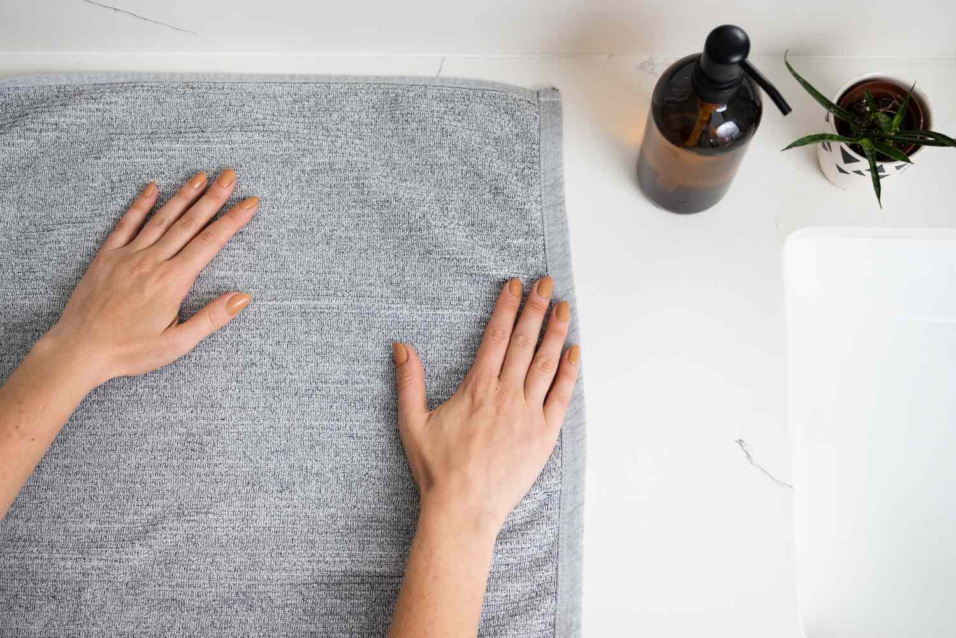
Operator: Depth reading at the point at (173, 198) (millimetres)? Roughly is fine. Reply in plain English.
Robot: As far as I can tell, the point at (173, 198) is 562 mm from the camera.
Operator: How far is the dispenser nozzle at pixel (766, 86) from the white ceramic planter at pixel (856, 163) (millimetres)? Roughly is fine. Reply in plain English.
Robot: distance from the dispenser nozzle at pixel (766, 86) to the white ceramic planter at pixel (856, 163) is roughly 136 mm
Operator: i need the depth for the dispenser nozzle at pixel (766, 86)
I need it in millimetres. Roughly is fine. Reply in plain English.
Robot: Measured from the camera, the dispenser nozzle at pixel (766, 86) is 444 mm away.
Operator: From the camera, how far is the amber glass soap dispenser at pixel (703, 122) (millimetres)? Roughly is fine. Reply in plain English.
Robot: The amber glass soap dispenser at pixel (703, 122) sits 475 mm from the camera.
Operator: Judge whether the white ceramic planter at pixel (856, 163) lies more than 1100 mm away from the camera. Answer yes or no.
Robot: no
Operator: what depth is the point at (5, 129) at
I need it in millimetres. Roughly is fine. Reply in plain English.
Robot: The camera sees the point at (5, 129) at a depth of 582 mm.
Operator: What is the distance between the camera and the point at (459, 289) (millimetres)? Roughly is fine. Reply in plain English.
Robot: From the lens, the point at (459, 289) is about 549 mm away.
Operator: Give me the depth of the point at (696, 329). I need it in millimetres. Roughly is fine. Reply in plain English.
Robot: The point at (696, 329) appears at a camera distance of 559 mm.
